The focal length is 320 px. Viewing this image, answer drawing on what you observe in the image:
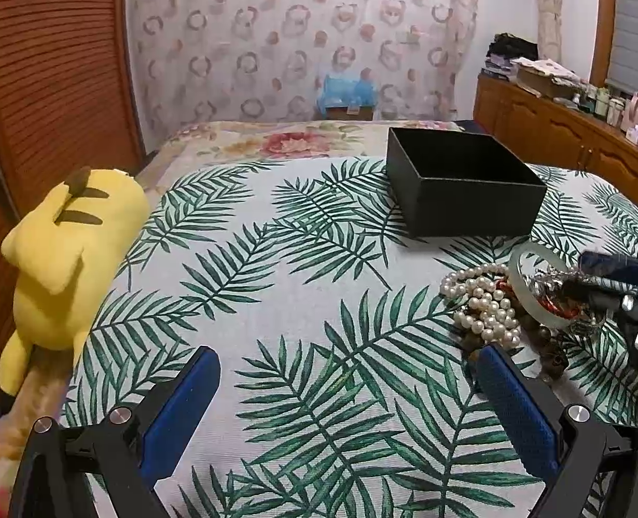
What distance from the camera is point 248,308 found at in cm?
21.3

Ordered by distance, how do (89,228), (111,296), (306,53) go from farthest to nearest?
(306,53) → (89,228) → (111,296)

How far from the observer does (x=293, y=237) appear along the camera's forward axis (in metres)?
0.271

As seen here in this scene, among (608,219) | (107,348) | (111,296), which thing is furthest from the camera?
(608,219)

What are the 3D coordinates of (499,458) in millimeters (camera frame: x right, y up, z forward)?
(91, -105, 123)

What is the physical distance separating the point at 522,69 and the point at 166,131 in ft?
7.858

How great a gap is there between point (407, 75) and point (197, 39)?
4.684 ft

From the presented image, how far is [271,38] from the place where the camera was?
1665 mm

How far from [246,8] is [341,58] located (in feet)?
2.400

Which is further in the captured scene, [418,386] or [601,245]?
[601,245]

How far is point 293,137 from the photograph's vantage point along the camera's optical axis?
1.247m

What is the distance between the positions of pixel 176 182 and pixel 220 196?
0.282 ft

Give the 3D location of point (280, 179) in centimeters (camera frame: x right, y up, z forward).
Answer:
(-4.4, 8.9, 35.2)

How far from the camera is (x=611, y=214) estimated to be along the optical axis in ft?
0.972

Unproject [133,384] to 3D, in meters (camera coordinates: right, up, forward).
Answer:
(-0.119, -0.078, 0.166)

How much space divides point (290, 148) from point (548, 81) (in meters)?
1.465

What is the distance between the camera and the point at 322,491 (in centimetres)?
12.3

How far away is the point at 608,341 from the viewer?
0.533ft

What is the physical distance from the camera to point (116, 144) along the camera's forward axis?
0.954 meters

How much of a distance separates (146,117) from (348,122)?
1513 mm

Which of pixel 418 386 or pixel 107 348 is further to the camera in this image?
pixel 107 348

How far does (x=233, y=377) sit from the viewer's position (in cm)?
17.3

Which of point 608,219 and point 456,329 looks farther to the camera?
point 608,219
